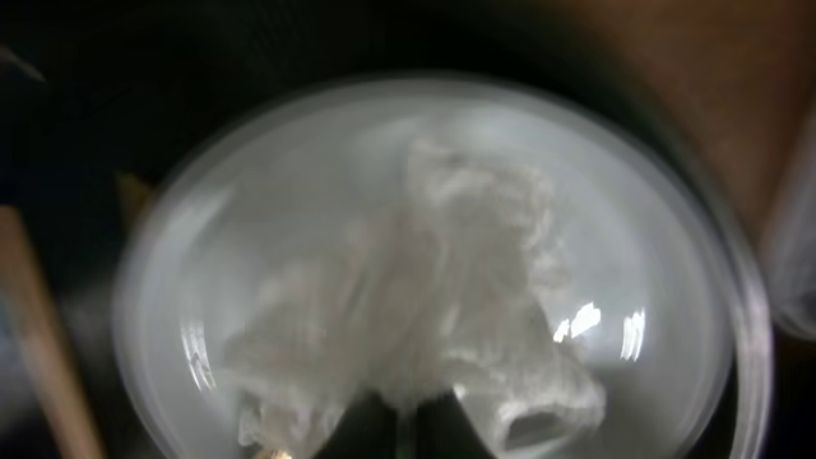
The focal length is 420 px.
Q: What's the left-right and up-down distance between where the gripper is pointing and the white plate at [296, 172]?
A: Go 1.3 in to the left and 1.4 in up.
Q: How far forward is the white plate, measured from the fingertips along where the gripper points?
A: Something like 1.8 in.
